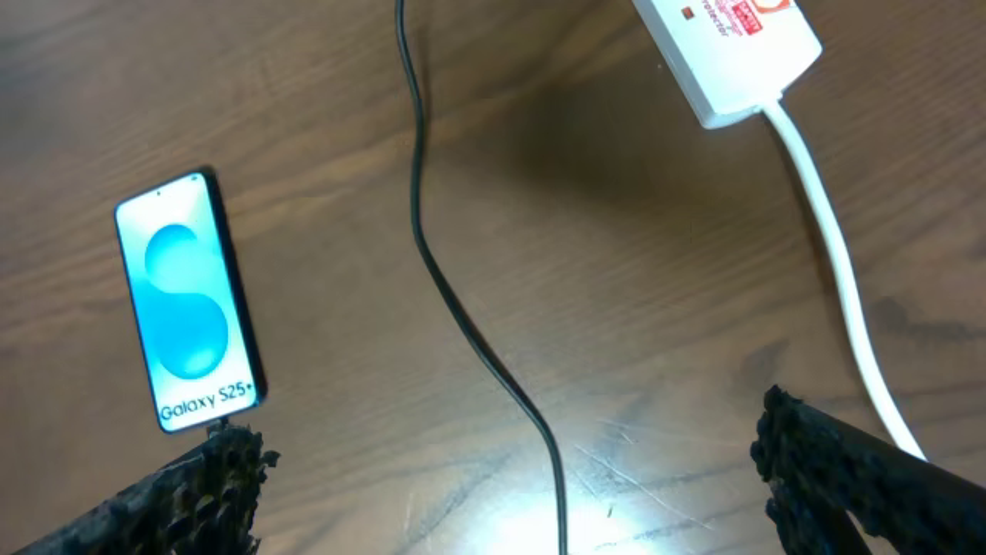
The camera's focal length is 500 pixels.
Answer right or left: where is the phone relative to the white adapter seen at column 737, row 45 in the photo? left
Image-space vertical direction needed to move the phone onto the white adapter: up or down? up
